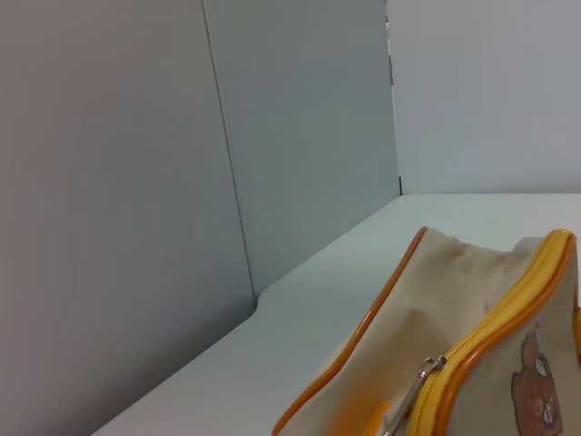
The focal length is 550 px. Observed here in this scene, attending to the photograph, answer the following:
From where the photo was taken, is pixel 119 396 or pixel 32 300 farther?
pixel 119 396

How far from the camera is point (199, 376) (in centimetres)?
44.5

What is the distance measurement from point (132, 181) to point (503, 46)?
570 mm

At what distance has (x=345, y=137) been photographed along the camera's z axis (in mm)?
738

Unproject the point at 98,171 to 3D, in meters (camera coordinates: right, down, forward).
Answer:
(-0.138, -0.037, 0.412)

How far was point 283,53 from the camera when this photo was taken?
0.611 metres

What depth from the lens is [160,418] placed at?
1.307 ft

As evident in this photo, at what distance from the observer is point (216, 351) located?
0.480 m

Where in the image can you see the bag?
(453, 281)

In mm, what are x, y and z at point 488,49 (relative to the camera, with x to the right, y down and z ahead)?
(284, -238, 775)

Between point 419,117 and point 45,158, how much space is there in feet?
2.010

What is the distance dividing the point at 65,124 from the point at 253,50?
0.784 ft

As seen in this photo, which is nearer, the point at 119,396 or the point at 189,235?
the point at 119,396

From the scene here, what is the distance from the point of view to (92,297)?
0.411 meters

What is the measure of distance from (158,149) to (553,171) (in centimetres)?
57.5

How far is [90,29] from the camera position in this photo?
403 millimetres

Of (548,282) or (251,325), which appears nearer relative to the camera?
(548,282)

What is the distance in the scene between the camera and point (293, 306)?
544 mm
